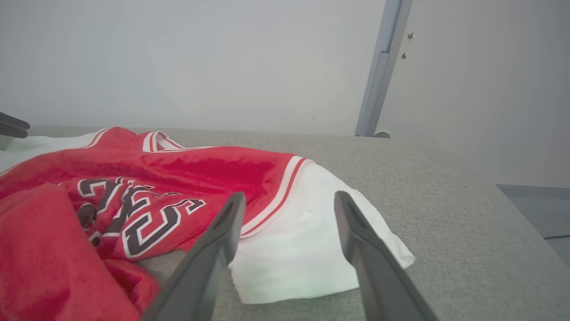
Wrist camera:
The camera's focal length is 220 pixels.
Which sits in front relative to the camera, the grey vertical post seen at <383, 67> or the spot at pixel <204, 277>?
The spot at pixel <204, 277>.

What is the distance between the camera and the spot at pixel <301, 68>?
461 millimeters.

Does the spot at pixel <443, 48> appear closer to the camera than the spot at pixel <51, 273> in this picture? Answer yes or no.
No.

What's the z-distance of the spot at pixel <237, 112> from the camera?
519 millimeters.

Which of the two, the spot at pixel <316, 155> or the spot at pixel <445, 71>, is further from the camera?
The spot at pixel <445, 71>.

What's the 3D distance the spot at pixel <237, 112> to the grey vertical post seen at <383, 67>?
339 millimeters.

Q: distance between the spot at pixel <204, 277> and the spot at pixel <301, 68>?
460 millimeters.

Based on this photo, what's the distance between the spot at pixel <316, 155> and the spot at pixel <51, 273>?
262 millimeters.

